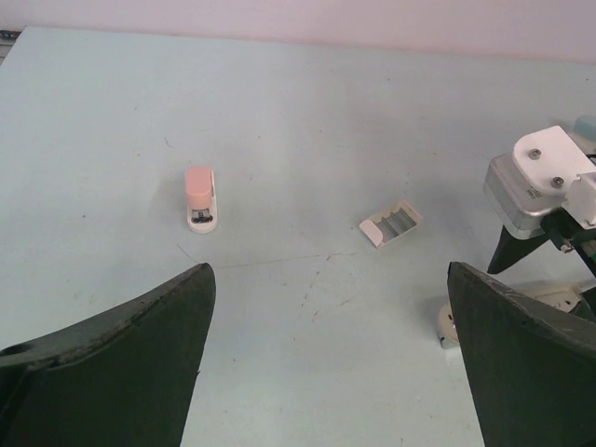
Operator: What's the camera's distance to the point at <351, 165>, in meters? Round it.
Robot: 0.46 m
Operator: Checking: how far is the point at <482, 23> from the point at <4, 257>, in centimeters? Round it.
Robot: 70 cm
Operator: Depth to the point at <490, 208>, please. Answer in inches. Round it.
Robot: 17 in
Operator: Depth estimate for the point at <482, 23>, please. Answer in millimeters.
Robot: 620 mm
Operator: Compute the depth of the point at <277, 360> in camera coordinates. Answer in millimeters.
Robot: 317 mm
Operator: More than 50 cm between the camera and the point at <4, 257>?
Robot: No
